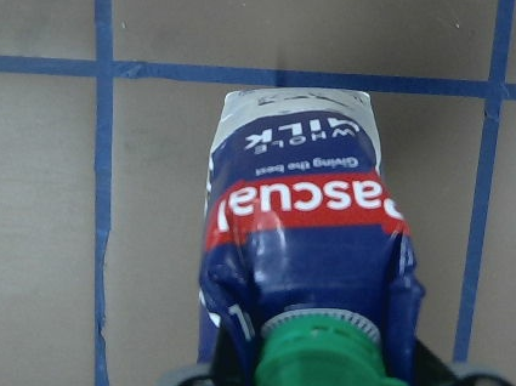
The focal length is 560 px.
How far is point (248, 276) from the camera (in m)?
0.141
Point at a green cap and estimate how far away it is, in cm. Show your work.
Pixel: (319, 376)
Opposite edges: (256, 370), (384, 370)
Size in pixels = 384 - 256 = 128 px
Physical size ≈ 2.8 cm
Depth = focal length · physical size / size in pixels = 560 · 2.8 / 128 = 12.2 cm
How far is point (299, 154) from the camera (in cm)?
16.5
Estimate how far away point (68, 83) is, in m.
0.343
